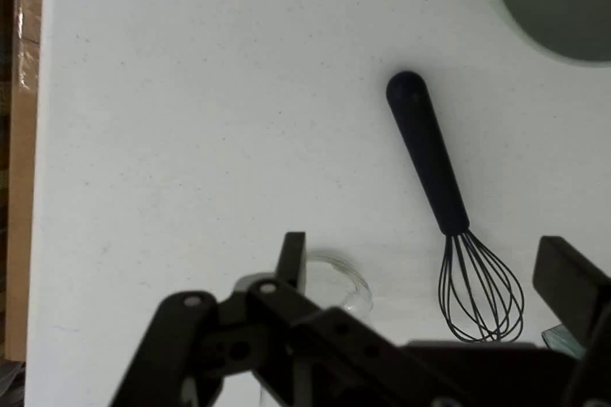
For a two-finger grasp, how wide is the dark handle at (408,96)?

2.3 cm.

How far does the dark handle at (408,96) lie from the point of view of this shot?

24.9 cm.

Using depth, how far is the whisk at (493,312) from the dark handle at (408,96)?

25.2 cm.

